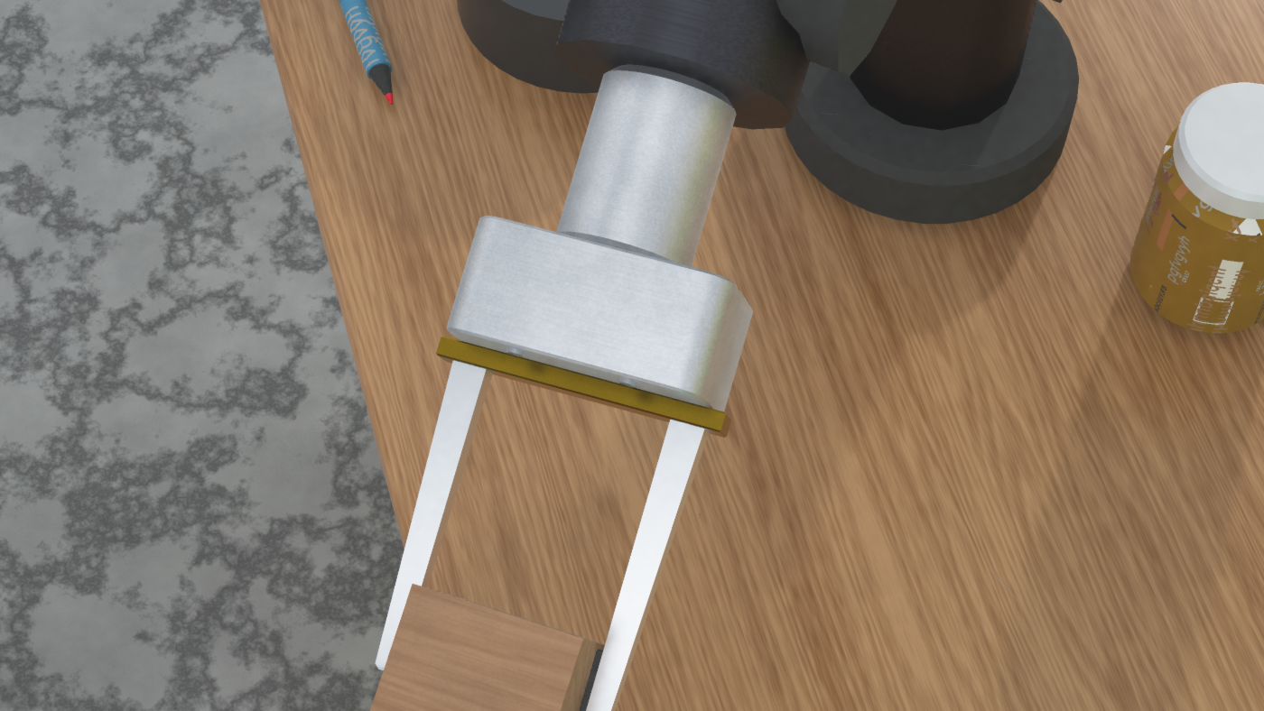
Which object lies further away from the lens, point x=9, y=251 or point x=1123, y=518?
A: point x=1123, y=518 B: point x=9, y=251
B: point x=9, y=251
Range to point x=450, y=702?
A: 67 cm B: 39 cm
A: 67 cm
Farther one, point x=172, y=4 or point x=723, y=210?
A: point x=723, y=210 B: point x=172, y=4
B: point x=172, y=4
